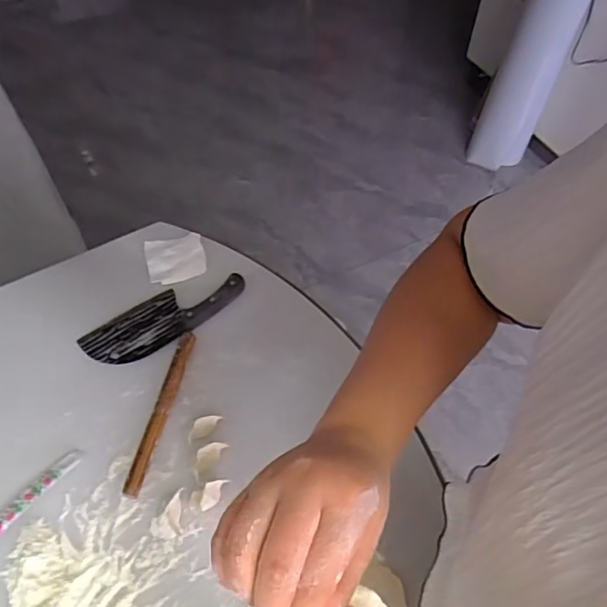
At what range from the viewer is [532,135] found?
2.154 m

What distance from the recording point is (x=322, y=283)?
6.196 ft

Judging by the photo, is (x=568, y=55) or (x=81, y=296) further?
(x=568, y=55)

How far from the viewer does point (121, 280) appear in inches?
34.74

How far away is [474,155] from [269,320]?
1.706 meters

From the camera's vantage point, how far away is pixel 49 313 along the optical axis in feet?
2.765

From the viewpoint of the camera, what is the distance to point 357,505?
0.273m

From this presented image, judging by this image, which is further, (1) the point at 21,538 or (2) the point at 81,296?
(2) the point at 81,296

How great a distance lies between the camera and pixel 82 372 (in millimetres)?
795

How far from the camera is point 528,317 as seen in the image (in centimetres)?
40.3

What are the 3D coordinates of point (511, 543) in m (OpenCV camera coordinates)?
(0.109, 0.126, 0.295)

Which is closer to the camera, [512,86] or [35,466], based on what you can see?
[35,466]

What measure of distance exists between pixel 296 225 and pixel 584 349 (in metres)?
1.755

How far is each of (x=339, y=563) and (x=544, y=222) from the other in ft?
0.739

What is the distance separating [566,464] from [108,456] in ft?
1.966

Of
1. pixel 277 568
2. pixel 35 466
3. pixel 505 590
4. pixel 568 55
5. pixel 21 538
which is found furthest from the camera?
pixel 568 55

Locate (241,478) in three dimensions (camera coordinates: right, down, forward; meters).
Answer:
(-0.079, 0.223, 0.707)

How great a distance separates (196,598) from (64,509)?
0.199 meters

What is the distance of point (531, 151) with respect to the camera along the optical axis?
2217mm

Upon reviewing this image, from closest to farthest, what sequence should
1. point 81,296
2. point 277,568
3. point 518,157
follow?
point 277,568, point 81,296, point 518,157

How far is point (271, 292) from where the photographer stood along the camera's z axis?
0.877 meters

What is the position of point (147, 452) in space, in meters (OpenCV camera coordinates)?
(-0.200, 0.190, 0.712)

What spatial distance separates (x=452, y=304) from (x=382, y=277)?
1.490 metres
